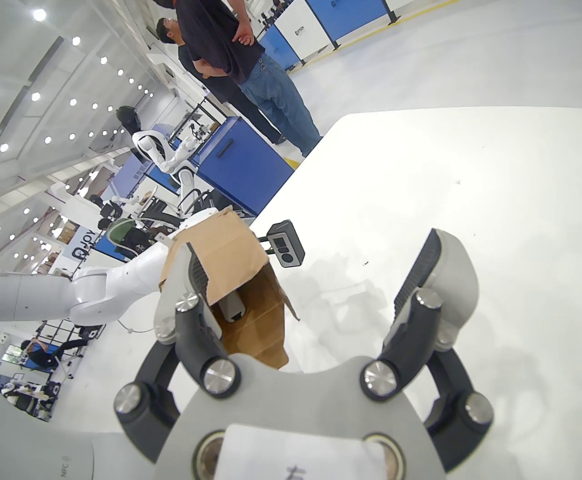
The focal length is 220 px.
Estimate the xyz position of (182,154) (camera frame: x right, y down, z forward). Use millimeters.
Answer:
(-1129, -760, 2136)

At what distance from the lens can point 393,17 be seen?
295.4 cm

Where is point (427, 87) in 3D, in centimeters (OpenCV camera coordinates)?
(104.4, -115.1, 170.9)

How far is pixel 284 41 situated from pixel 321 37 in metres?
0.880

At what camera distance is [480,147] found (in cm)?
37.6

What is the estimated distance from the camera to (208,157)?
130.6 centimetres

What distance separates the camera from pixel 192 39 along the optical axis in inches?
51.50

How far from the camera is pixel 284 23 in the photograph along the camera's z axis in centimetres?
410.2

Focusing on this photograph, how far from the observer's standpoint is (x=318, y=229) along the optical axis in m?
0.527

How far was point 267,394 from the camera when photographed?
0.053 meters

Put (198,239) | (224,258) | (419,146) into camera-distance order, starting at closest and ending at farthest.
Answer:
(224,258)
(198,239)
(419,146)

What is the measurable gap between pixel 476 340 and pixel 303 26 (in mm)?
5449

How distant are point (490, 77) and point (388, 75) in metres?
1.114

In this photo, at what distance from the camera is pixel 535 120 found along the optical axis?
33.4 cm

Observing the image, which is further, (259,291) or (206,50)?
(206,50)

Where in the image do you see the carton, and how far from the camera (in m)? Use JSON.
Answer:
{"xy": [228, 254], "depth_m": 0.169}

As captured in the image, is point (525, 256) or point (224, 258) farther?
point (525, 256)

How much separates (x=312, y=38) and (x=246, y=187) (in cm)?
433.5
